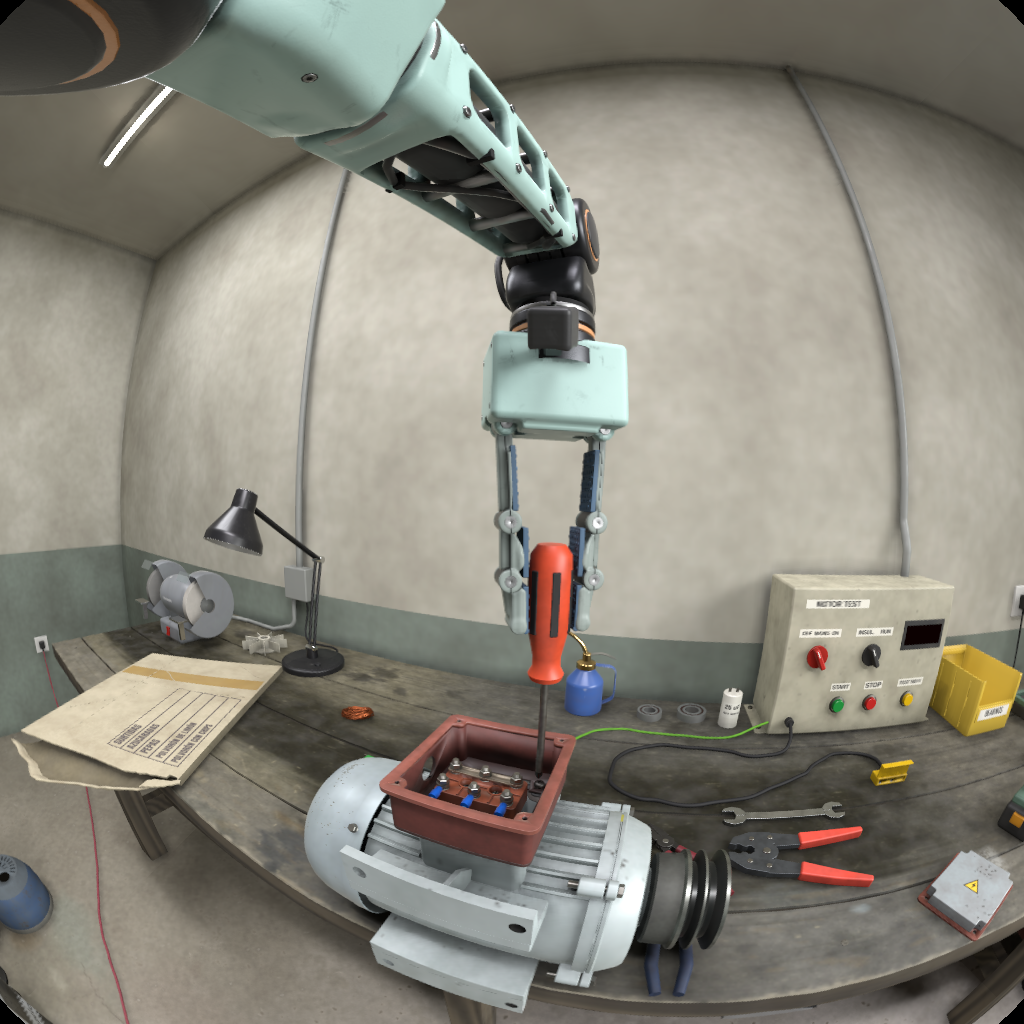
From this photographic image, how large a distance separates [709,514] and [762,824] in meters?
0.607

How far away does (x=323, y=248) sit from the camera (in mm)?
1128

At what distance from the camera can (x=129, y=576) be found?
1696 millimetres

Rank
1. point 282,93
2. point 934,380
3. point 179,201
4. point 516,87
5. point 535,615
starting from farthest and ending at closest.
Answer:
point 179,201, point 516,87, point 934,380, point 535,615, point 282,93

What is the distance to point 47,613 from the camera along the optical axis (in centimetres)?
122.2

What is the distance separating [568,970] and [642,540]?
78.3cm

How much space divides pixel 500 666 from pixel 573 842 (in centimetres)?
74.0

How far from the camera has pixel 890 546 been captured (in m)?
0.688

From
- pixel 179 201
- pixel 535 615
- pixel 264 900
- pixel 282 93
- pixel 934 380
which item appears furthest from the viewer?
pixel 179 201

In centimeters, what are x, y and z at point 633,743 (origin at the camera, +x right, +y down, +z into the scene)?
(22.4, 42.6, 68.3)

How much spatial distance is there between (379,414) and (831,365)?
1.125 metres

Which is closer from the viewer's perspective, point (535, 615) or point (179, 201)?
point (535, 615)

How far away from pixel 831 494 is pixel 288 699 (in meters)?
1.252

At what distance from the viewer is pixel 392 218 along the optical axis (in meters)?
1.067

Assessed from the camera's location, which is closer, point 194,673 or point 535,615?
point 535,615

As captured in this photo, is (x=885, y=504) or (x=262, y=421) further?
(x=262, y=421)

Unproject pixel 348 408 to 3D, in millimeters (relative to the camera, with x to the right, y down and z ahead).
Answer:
(-460, -291, 1115)

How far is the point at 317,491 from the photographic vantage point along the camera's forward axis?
1157 millimetres

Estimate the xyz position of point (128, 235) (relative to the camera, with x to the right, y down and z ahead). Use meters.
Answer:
(-2.161, -1.558, 1.324)

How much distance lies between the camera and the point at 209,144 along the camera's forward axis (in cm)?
96.2

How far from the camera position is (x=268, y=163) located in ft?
3.944

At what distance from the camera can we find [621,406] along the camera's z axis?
27.5cm

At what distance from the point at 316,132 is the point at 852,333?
1.081 meters
